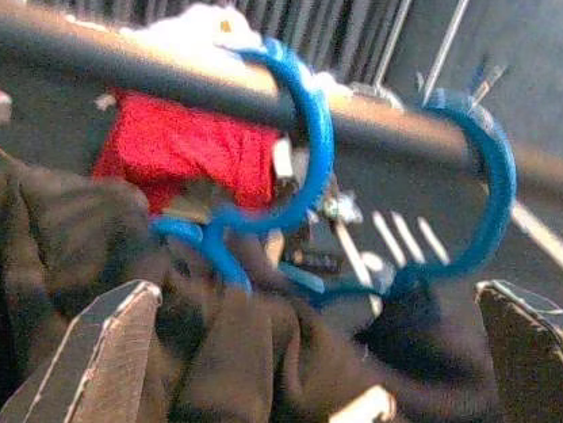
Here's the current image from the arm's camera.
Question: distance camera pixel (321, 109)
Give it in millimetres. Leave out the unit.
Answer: 151

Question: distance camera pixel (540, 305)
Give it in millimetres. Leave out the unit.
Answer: 92

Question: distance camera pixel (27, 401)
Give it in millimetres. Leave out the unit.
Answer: 73

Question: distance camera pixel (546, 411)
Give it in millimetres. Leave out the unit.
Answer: 83

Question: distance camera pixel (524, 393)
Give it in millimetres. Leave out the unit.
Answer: 90

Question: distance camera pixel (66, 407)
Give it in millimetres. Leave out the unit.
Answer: 71

